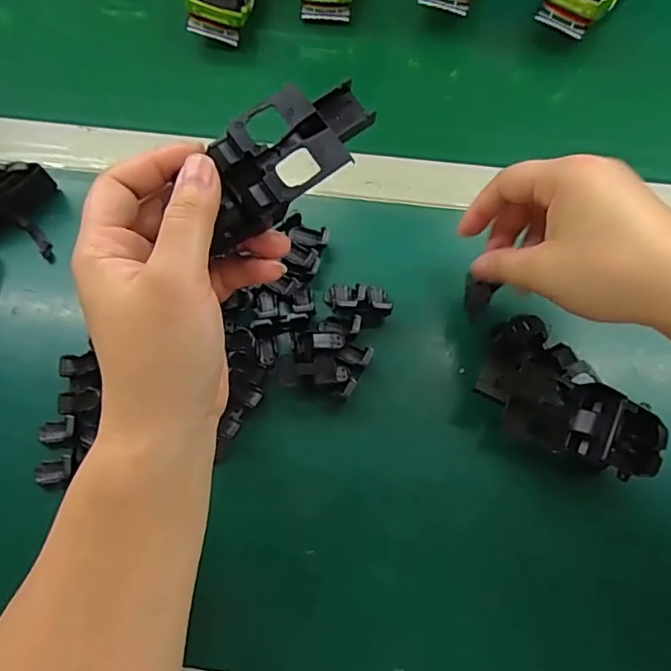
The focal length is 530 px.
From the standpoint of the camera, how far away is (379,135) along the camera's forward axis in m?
0.506

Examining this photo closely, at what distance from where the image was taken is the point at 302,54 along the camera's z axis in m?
0.469

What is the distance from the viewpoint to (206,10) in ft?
1.332

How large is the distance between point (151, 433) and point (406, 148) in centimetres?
39.9

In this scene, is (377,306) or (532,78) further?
(532,78)

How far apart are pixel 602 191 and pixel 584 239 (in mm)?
22

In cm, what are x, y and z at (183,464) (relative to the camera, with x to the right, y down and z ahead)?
(-6.4, 5.5, 22.6)

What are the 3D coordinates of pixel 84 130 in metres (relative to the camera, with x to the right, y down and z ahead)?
(-0.192, -0.157, 0.407)

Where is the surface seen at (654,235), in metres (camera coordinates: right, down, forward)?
(0.137, -0.043, 0.228)

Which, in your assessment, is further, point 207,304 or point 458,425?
point 458,425

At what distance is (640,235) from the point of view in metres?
0.230

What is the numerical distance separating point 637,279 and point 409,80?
1.117ft

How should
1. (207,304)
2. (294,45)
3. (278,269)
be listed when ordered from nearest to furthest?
(207,304) < (278,269) < (294,45)

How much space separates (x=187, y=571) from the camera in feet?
0.821

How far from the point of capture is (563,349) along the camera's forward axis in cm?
32.5

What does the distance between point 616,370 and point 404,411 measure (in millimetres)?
137

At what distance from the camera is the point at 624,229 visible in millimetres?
233

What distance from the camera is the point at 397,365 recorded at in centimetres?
33.9

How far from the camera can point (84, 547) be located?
21.4 centimetres

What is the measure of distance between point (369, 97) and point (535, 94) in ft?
0.503

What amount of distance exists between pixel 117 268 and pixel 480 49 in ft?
1.383

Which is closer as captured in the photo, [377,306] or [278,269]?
[278,269]

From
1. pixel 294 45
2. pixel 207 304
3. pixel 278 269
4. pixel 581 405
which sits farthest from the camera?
pixel 294 45
